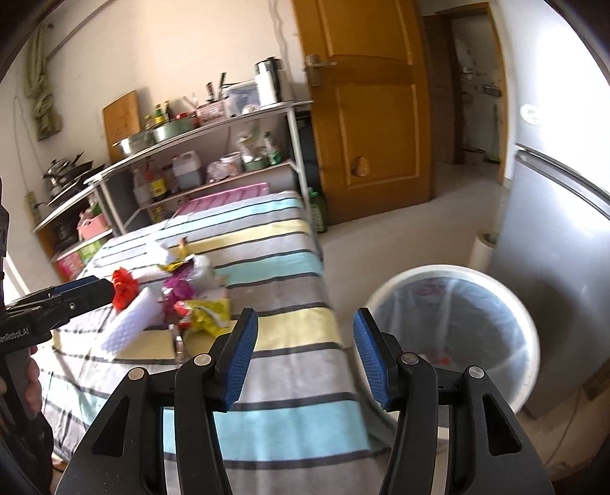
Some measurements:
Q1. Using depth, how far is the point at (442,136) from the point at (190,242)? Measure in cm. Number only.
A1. 280.1

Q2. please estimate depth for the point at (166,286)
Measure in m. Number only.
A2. 0.251

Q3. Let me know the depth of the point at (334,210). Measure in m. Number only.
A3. 1.328

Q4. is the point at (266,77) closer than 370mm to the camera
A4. No.

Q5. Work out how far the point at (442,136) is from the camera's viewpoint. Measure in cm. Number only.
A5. 207.9

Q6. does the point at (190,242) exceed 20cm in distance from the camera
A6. Yes.

